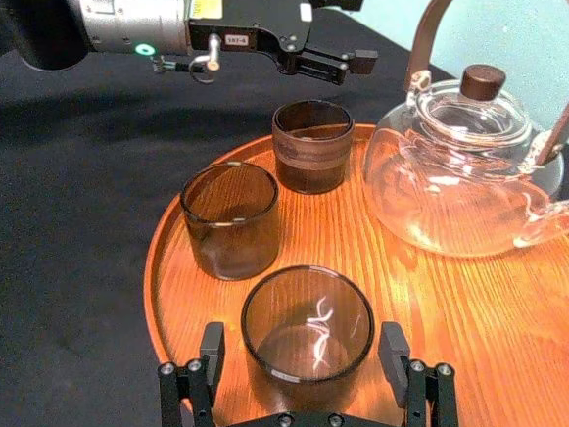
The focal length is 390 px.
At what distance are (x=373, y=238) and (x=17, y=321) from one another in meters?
0.263

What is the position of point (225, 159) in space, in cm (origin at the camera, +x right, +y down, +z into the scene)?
(-5.6, -5.2, 37.3)

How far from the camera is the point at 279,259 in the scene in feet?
0.970

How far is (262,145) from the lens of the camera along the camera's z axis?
395 mm

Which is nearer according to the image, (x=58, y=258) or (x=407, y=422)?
(x=407, y=422)

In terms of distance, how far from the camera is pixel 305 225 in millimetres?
321

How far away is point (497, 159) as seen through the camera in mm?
250

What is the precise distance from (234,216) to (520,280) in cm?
22.2

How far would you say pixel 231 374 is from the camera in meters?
0.228

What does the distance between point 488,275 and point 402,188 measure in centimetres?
9.0

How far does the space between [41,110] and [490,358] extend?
539 mm

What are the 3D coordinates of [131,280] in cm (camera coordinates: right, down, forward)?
(-11.3, 5.0, 28.5)

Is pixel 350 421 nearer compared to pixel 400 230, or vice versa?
pixel 350 421

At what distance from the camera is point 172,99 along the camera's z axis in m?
0.494

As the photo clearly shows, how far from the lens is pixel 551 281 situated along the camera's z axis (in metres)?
0.274

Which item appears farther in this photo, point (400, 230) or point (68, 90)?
point (68, 90)

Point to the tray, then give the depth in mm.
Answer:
[462, 309], 259 mm

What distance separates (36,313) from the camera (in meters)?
0.265

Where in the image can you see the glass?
(306,321)
